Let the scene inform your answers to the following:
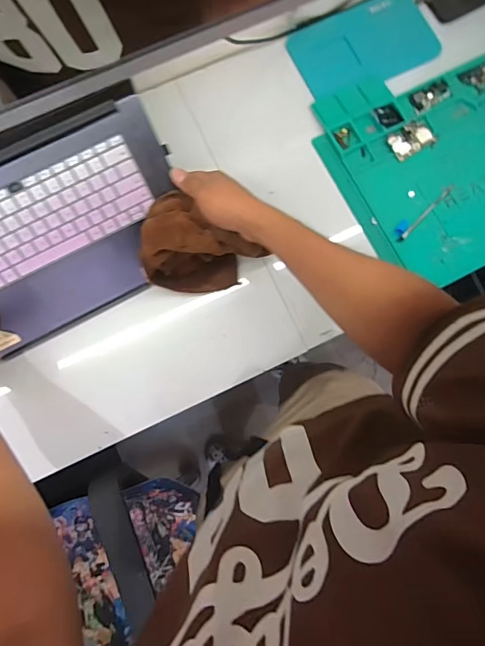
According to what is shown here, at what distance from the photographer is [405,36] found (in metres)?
0.642

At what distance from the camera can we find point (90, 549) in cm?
81.8

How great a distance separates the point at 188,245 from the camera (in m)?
0.508

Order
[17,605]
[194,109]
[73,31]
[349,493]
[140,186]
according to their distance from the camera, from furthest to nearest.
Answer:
[194,109] > [140,186] > [73,31] > [17,605] > [349,493]

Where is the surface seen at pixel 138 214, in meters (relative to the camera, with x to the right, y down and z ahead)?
(-0.138, -0.145, 0.541)

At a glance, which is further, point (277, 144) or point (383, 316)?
point (277, 144)

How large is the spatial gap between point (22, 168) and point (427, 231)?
0.557 m

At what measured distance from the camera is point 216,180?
0.504 metres

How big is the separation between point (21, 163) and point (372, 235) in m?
0.480

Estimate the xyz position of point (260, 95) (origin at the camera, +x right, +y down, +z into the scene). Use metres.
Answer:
(0.032, -0.410, 0.721)

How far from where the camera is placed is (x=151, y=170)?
1.703 feet

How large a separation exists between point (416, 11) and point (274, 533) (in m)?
0.779

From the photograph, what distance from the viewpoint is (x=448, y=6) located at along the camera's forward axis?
2.085 ft

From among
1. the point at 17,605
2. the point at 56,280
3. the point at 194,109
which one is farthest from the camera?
the point at 194,109

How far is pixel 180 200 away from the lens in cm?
53.2

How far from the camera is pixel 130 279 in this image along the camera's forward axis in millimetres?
696

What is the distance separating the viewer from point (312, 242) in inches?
17.13

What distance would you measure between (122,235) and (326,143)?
0.351m

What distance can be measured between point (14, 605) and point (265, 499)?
210 mm

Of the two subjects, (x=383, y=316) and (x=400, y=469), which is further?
(x=383, y=316)

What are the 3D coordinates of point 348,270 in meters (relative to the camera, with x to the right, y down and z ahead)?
(0.102, -0.052, 0.403)

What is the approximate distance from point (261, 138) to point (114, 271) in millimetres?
373

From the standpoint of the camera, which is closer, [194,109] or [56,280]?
[56,280]
